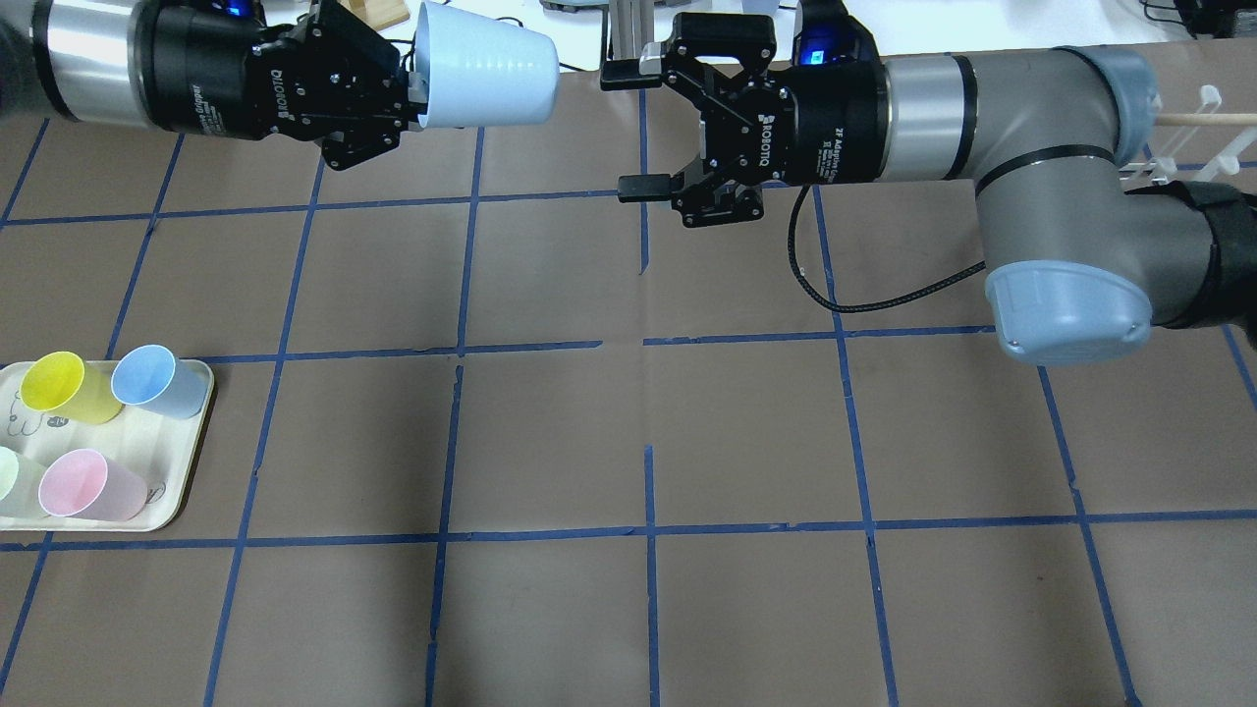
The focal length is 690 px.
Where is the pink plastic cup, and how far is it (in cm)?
(76, 482), 80.1 cm
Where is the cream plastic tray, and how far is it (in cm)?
(156, 431), 86.7 cm
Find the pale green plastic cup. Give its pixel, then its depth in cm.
(24, 500), 77.5 cm
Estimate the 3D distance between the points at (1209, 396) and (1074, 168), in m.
0.641
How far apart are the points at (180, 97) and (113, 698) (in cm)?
69.2
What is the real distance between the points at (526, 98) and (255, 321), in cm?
66.4
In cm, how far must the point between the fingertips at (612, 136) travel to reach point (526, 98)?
6.1
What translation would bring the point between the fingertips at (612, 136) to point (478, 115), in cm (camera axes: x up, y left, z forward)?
0.7, 8.5, -2.1
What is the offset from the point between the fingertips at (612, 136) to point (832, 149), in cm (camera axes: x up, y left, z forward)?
-2.1, -13.5, -4.3
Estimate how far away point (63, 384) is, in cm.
85.4
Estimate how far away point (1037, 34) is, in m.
1.163
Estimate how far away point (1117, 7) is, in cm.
118.1
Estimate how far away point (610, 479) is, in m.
0.811
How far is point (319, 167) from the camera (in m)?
1.034
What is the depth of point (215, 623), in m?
0.769
